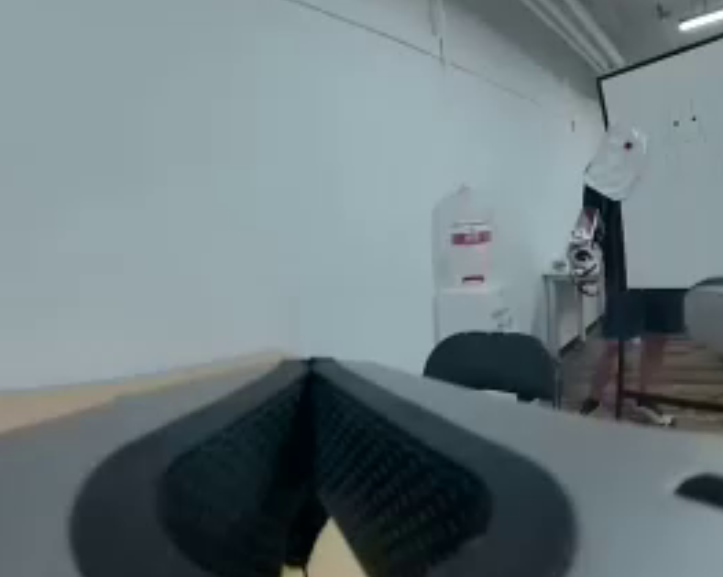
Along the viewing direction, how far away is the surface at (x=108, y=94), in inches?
37.6 inches
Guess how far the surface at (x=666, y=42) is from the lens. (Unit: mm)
4037 millimetres
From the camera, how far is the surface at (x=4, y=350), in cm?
85.6 centimetres
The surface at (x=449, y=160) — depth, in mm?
2186 millimetres
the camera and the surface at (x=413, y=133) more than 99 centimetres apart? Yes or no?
yes
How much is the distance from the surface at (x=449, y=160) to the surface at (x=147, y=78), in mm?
1631 millimetres
